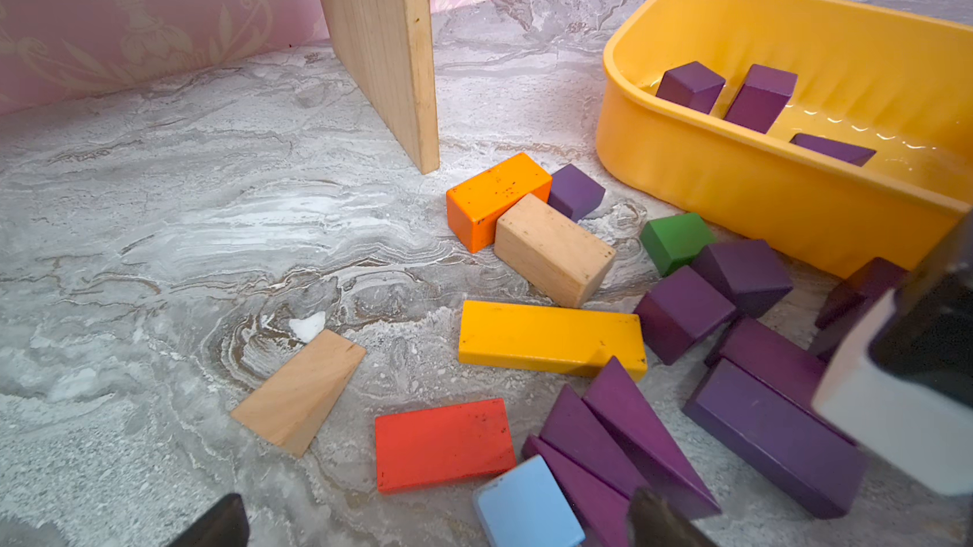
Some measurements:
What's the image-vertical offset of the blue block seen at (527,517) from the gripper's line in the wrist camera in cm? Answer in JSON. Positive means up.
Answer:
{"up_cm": -4.6}
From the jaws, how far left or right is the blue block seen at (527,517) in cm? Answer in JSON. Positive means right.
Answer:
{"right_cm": 3.2}
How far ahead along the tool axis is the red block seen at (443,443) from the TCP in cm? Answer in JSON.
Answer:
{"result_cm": 6.1}
